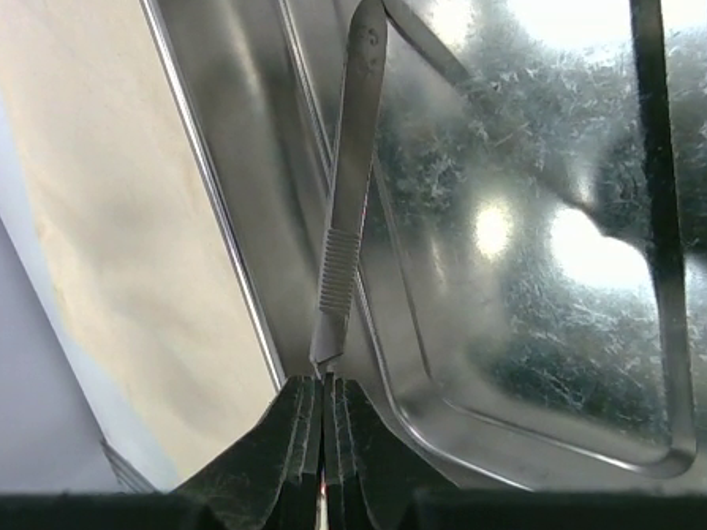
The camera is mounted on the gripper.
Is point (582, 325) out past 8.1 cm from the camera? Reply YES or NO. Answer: YES
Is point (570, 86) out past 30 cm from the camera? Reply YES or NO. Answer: NO
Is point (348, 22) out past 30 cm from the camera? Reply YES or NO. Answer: NO
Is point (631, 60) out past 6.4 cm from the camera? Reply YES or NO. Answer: YES
